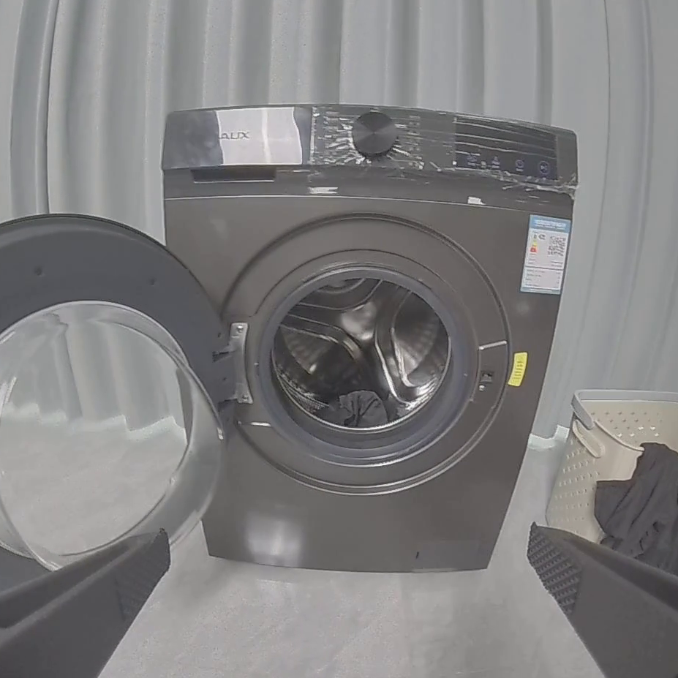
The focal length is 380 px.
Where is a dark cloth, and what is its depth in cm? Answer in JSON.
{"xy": [352, 409], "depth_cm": 77.0}
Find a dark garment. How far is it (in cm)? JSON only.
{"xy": [655, 518], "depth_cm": 52.9}
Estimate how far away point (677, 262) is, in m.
1.001
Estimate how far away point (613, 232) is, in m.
1.020
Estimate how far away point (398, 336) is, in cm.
84.7
